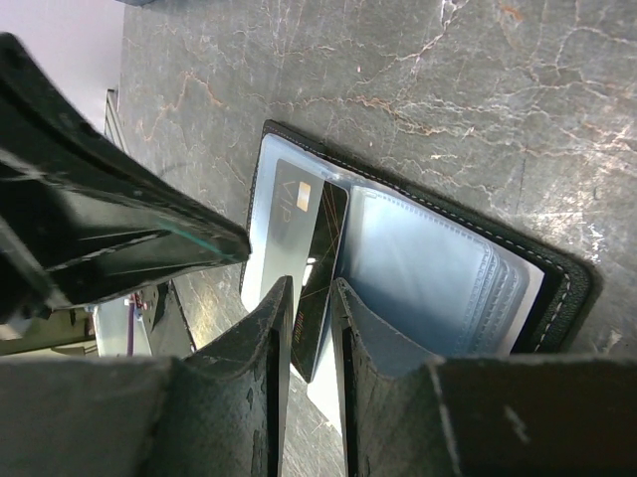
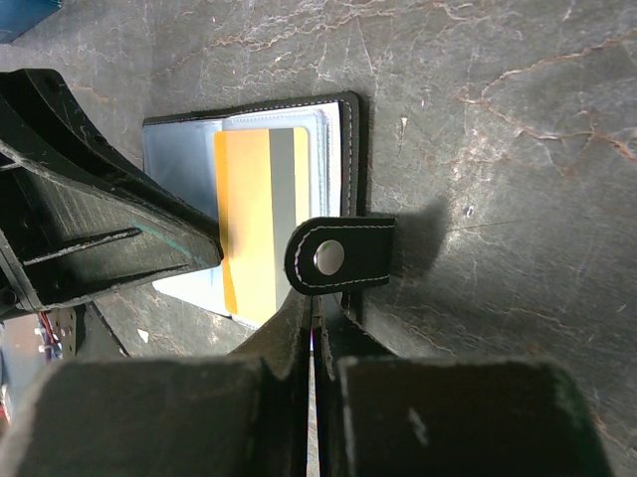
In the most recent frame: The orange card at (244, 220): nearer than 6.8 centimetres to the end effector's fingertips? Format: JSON {"result": true}
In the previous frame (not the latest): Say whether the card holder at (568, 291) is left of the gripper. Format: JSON {"result": false}
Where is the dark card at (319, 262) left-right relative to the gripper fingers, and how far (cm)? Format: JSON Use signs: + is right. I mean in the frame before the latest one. {"right_cm": 0.4}
